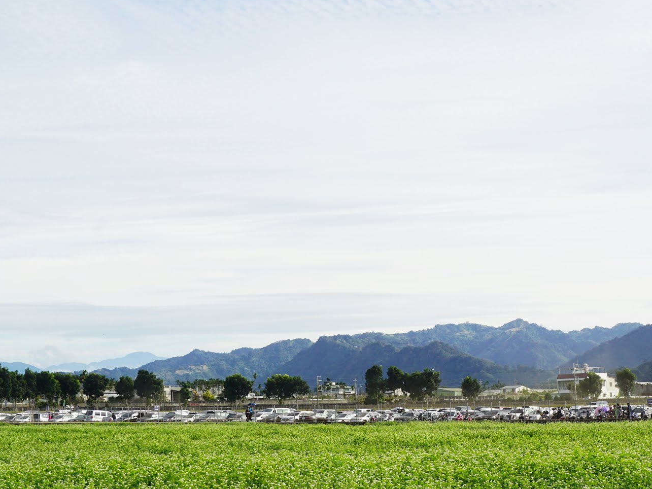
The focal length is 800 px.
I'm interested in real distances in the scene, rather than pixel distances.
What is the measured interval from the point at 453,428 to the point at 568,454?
104 ft

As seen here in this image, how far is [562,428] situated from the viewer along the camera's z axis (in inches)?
2212

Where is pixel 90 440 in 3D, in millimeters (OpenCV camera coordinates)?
(-15570, 12967, 54477)

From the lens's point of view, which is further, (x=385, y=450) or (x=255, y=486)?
(x=385, y=450)

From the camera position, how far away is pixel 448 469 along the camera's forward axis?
2822cm

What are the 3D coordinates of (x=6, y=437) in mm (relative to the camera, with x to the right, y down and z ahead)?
(-22525, 13669, 58591)

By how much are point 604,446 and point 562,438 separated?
380 inches

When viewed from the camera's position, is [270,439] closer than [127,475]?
No

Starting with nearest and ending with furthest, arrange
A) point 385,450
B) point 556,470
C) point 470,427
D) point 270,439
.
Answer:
point 556,470 → point 385,450 → point 270,439 → point 470,427

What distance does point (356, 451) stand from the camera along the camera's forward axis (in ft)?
134

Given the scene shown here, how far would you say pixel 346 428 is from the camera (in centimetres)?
6473

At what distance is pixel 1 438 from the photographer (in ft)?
187

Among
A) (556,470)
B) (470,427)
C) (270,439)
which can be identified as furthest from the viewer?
(470,427)

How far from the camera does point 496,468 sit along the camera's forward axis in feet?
94.2

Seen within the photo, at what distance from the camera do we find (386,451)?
134ft

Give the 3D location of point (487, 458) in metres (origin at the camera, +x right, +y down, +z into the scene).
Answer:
(6.33, 8.37, 31.11)

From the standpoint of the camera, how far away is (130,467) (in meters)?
31.2

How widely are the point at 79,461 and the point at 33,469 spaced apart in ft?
8.83

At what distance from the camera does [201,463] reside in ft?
110

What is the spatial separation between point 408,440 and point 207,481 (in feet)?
70.2

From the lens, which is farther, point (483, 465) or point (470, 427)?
point (470, 427)

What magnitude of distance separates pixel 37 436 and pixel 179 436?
11251mm

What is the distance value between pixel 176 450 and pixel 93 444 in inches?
284
